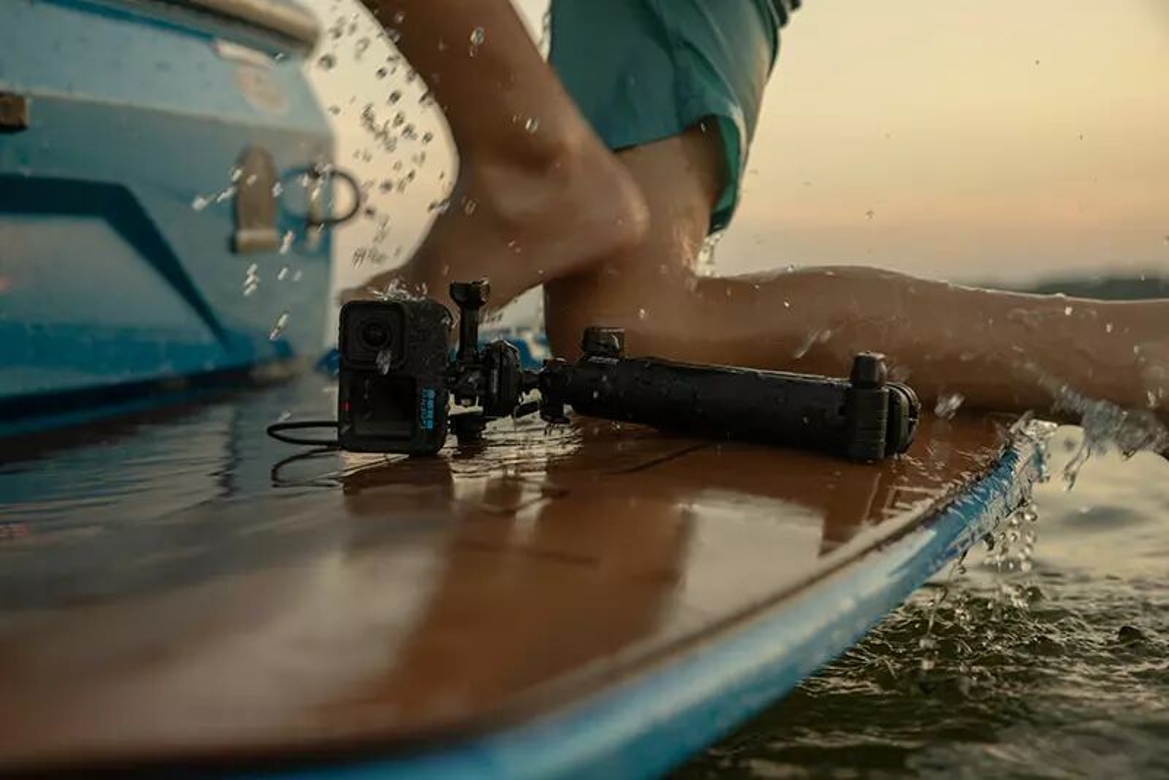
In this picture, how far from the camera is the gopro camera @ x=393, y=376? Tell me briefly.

Somewhere near 37.3 inches.

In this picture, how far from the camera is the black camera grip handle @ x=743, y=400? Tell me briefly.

Somewhere near 38.8 inches.

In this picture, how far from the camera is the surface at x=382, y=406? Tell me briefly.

Somewhere near 37.9 inches.

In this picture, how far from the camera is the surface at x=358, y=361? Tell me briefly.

Somewhere near 37.1 inches.

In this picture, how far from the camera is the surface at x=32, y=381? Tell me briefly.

Somewhere near 52.0 inches.

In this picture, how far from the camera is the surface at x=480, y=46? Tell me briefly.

Somewhere near 42.2 inches.

